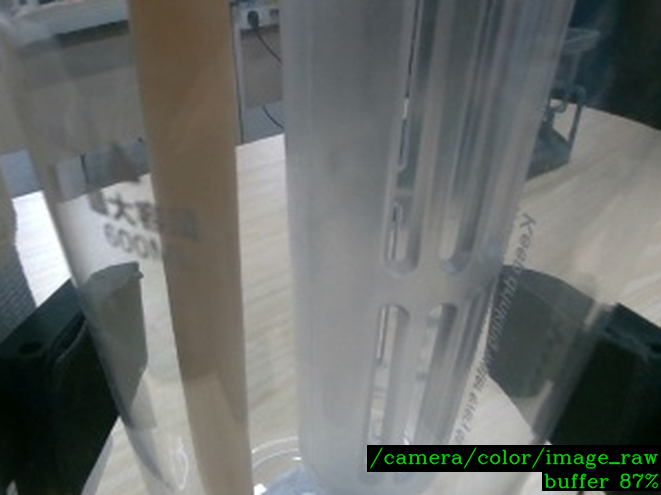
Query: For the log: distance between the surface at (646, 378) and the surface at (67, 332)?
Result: Between the surface at (646, 378) and the surface at (67, 332), the distance is 83 mm.
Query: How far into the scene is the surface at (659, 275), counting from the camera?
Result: The estimated depth of the surface at (659, 275) from the camera is 291 mm.
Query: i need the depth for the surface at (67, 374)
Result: The surface at (67, 374) is at a depth of 65 mm.
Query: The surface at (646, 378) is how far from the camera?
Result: The surface at (646, 378) lies at roughly 71 mm from the camera.
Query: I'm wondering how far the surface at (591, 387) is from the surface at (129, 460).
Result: The surface at (129, 460) and the surface at (591, 387) are 175 mm apart.
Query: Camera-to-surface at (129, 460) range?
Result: The camera is separated from the surface at (129, 460) by 186 mm.
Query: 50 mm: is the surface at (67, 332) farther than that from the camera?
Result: yes
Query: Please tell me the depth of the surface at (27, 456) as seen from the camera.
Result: The photo places the surface at (27, 456) at a depth of 64 mm.
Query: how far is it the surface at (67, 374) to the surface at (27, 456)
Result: Straight-line distance, the surface at (67, 374) to the surface at (27, 456): 13 mm.
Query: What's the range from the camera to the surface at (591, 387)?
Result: In this image, the depth of the surface at (591, 387) is roughly 78 mm.
